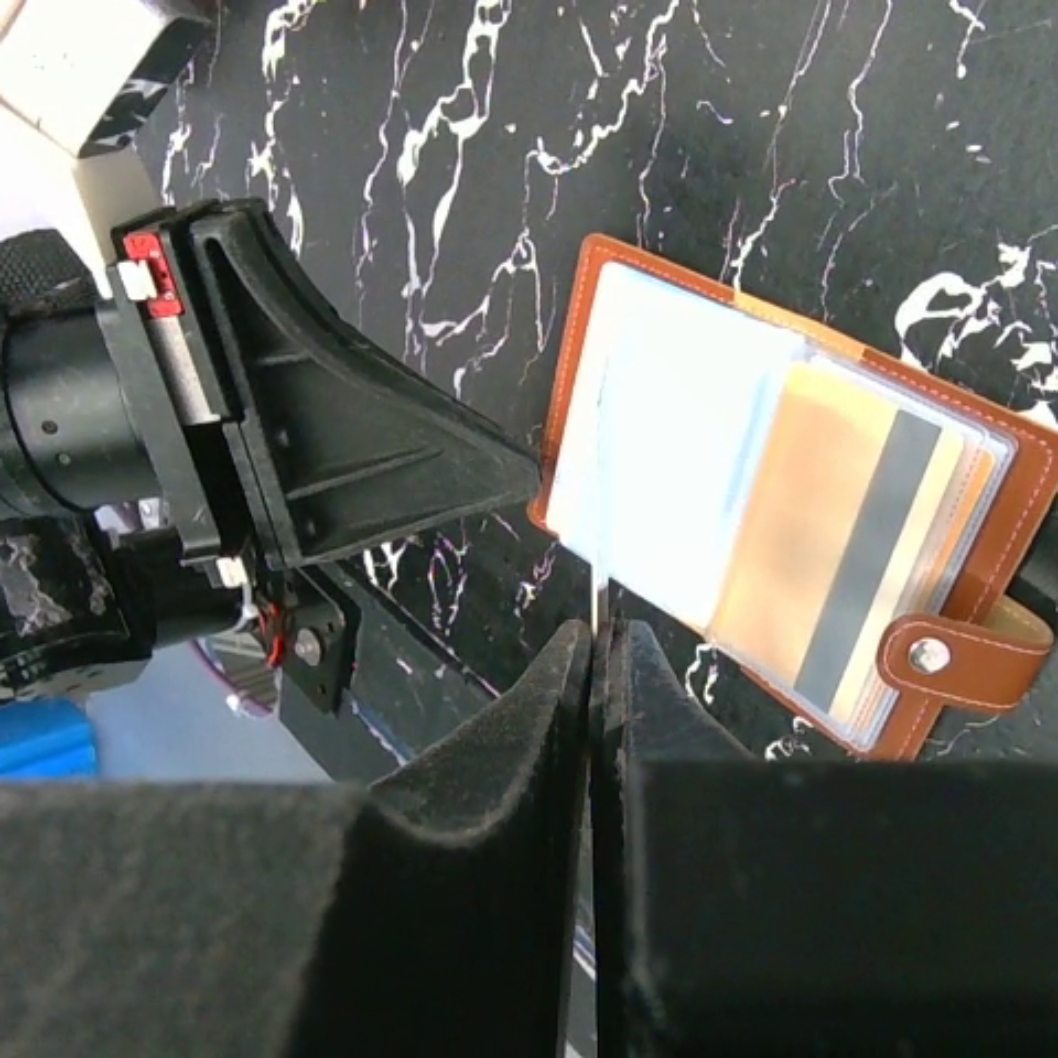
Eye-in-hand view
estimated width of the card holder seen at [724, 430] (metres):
0.097
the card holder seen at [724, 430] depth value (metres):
0.249
